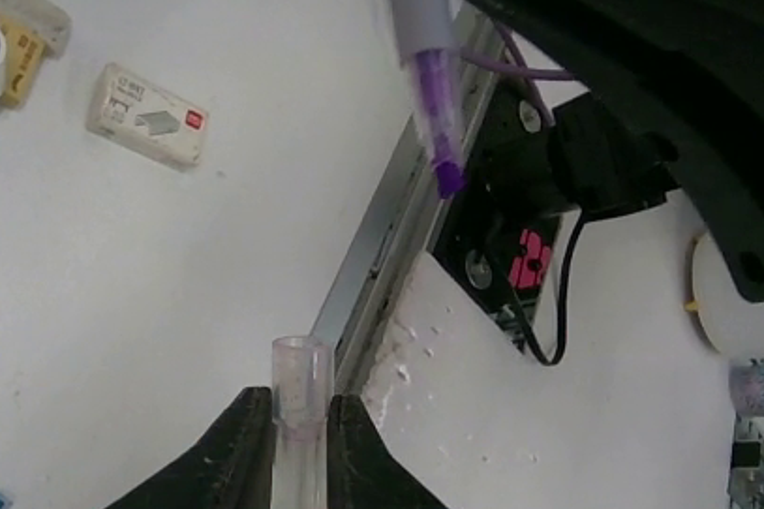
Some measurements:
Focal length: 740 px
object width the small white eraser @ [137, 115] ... 3.2 centimeters
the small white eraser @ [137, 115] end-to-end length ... 5.6 centimeters
